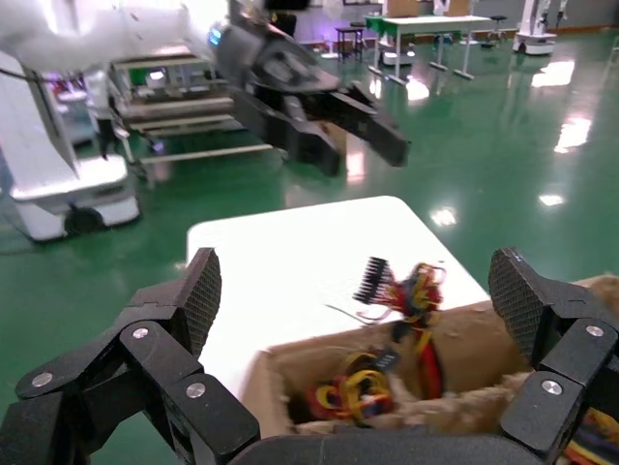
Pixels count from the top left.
Query: Range to the spot at pixel 422,150? (Unit: meters) Number only.
Result: 2.98
Query: What's the distance to the spot at pixel 373,251 from the camera position? (Unit: meters) Number only.
Result: 0.93
Query: How much distance separates the camera from the white table near 301,252? (Unit: meters) Number only.
Result: 0.94
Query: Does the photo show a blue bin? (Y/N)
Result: N
